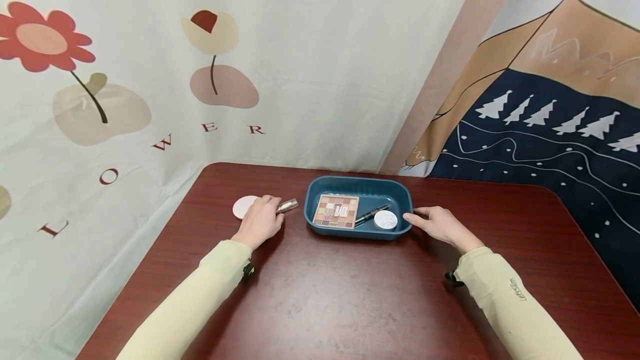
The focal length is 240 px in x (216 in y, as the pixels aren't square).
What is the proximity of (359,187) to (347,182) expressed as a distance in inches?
1.45

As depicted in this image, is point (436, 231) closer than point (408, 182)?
Yes

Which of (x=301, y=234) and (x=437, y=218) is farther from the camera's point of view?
(x=301, y=234)

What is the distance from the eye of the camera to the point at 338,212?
1.882 feet

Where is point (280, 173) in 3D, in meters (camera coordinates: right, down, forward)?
(-0.143, -0.020, 0.696)

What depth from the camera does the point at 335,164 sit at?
0.677m

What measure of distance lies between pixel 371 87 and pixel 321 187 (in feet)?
0.929

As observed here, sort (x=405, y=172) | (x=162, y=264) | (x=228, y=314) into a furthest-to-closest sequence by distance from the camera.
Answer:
(x=405, y=172) → (x=162, y=264) → (x=228, y=314)

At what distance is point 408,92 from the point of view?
1.502 ft

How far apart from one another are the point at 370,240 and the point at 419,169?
0.270m

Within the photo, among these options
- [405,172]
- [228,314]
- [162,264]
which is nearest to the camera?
[228,314]

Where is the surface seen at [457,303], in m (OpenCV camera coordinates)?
(0.251, 0.269, 0.460)

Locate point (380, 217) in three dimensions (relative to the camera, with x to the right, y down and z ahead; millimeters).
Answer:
(121, 100, 558)

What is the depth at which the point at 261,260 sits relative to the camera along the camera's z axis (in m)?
0.513

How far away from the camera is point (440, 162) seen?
63.6 cm

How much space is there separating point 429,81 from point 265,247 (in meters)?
0.514

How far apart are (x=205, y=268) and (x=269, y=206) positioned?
0.171 meters

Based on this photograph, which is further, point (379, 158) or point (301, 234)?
point (379, 158)

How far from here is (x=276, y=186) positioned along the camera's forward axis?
654 millimetres

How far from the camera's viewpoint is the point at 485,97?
18.65 inches

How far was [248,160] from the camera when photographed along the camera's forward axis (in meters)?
0.689

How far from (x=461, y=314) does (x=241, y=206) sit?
534 millimetres

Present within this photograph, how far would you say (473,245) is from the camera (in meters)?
0.414
